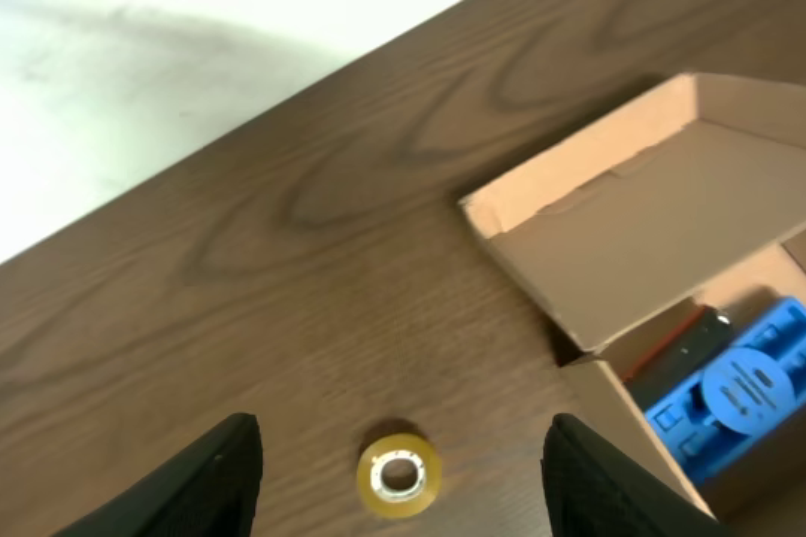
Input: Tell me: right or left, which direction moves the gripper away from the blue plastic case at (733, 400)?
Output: Left.
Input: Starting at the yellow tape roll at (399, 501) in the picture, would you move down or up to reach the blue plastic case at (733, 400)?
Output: Up.
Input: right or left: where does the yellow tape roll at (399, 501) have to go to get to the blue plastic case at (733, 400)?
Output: Right.
